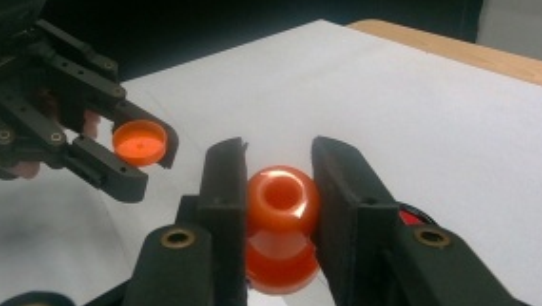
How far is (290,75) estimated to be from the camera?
0.47 meters

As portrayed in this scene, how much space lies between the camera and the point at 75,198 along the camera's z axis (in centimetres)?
32.3

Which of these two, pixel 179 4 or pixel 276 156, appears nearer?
pixel 276 156

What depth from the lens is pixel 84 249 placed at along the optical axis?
27.4 centimetres

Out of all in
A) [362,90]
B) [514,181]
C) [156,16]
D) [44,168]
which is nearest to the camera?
[514,181]

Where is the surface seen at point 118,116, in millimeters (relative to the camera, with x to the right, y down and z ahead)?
(-84, -20, 223)

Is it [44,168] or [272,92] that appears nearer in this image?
[44,168]

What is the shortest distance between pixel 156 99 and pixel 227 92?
80mm

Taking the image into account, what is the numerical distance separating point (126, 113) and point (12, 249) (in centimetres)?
15.1

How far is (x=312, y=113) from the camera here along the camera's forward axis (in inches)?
15.67

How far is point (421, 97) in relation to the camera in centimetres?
39.9

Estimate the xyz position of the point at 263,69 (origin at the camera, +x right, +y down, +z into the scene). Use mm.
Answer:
(-10, -100, 495)

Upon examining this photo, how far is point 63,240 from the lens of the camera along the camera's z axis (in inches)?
11.15

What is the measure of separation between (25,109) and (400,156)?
0.26m

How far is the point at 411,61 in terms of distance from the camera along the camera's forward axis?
1.536 feet

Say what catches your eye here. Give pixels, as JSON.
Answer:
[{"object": "small orange bottle", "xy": [280, 229]}]

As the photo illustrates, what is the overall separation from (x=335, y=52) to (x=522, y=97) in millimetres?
211

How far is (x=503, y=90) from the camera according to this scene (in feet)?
1.30
